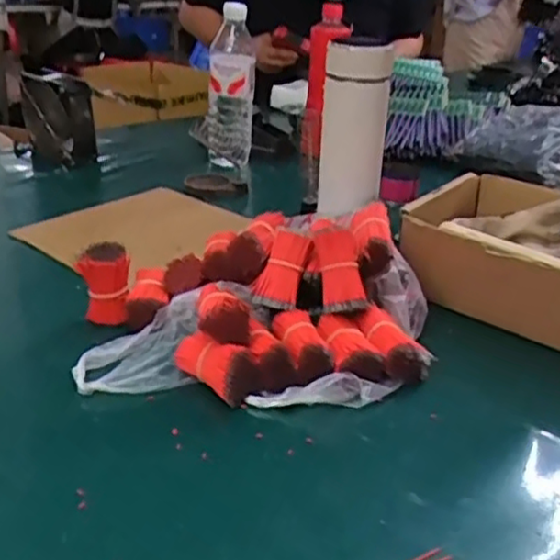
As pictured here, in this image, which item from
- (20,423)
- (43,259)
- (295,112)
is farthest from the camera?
(295,112)

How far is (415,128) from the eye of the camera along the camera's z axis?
42.69 inches

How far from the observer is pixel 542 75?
151.7 cm

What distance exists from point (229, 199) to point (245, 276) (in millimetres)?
324

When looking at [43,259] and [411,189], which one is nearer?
[43,259]

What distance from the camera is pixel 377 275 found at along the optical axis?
0.574 meters

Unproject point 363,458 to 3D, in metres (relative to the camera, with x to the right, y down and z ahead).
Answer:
(0.057, 0.122, 0.461)

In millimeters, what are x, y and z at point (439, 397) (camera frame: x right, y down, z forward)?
(123, 91, 524)

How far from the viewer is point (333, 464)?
1.485 ft

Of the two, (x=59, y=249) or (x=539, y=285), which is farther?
(x=59, y=249)

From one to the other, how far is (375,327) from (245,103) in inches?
19.97

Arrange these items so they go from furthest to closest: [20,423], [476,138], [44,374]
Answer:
1. [476,138]
2. [44,374]
3. [20,423]

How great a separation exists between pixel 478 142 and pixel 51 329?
2.288ft

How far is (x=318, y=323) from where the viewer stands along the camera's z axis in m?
0.568

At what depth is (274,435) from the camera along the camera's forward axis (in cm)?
47.7

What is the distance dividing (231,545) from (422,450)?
15.2 centimetres

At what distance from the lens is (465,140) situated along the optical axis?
3.377 feet

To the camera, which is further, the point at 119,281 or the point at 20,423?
the point at 119,281

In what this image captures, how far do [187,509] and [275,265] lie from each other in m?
0.217

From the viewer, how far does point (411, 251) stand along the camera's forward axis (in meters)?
0.635

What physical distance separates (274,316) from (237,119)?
0.490 metres

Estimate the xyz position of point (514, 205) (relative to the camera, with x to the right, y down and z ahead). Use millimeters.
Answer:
(251, -80, 722)

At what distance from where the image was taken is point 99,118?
7.876 feet
